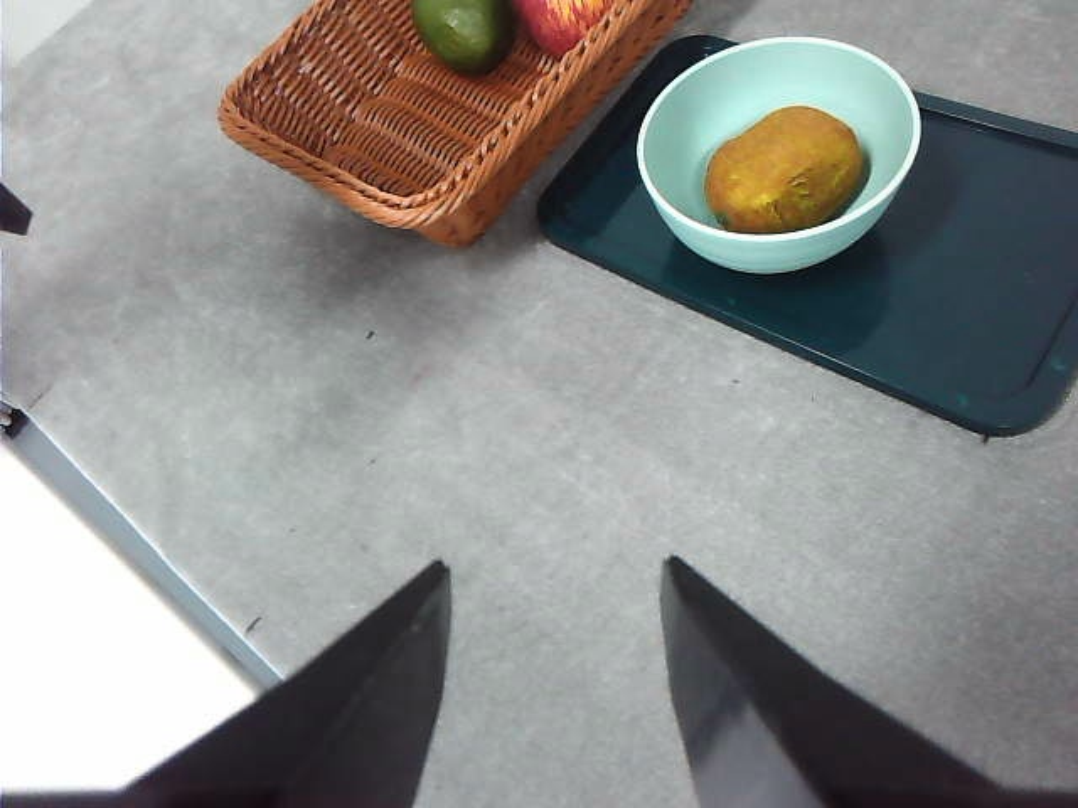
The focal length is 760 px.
Is the width of the bowl seen at (725, 93) above 5 cm? Write 1 for yes and 0 for no. -> 1
Straight-line distance, the bowl seen at (725, 93) to the dark tray seen at (949, 310), in cm? Just the number. -> 15.0
How far away from the viewer does the bowl seen at (725, 93) sit, in cm? Just the number. -> 37.8
